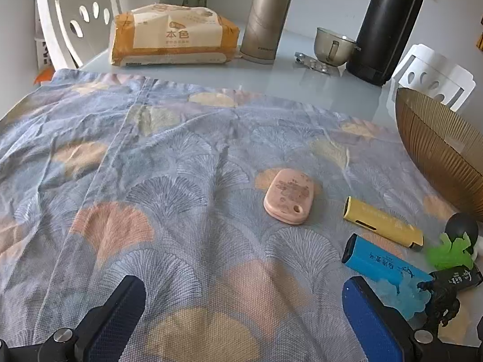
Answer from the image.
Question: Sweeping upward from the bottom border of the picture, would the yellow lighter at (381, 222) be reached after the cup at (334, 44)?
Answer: no

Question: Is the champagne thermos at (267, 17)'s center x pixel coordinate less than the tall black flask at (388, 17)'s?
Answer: yes

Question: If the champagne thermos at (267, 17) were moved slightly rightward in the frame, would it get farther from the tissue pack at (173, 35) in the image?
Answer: yes

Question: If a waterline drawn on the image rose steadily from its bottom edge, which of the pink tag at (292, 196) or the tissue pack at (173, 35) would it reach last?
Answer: the tissue pack

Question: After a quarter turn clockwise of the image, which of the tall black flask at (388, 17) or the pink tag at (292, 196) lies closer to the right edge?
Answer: the tall black flask

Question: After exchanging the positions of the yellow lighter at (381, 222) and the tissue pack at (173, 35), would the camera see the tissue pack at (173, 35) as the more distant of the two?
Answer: no

